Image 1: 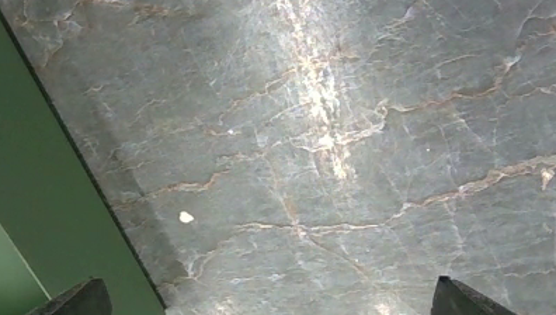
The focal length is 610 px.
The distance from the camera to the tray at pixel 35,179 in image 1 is 26.2 cm.
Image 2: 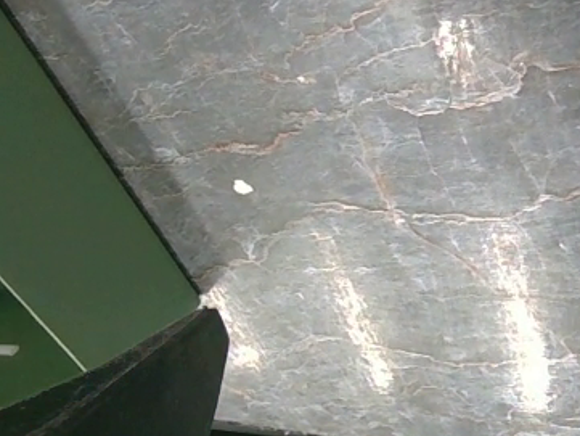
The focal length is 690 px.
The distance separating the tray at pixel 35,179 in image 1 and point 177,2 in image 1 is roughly 9.8 cm.
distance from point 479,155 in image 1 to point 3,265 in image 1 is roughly 27.4 cm
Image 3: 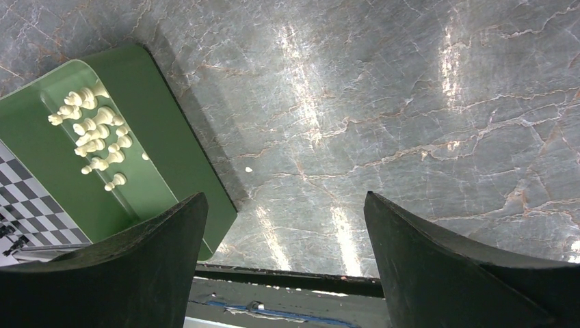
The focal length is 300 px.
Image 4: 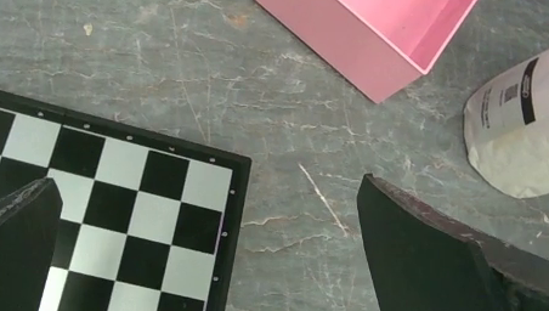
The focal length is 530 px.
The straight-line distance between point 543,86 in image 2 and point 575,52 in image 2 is 1.3 cm.
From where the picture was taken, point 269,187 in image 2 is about 24.3 cm away.
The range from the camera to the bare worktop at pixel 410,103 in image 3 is 20.8 cm.
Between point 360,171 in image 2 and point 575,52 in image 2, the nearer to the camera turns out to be point 575,52 in image 2.
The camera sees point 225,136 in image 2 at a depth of 23.7 cm.
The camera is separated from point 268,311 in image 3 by 43.0 cm.
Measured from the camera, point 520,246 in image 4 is 49.2 cm away.
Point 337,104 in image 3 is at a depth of 22.6 cm.
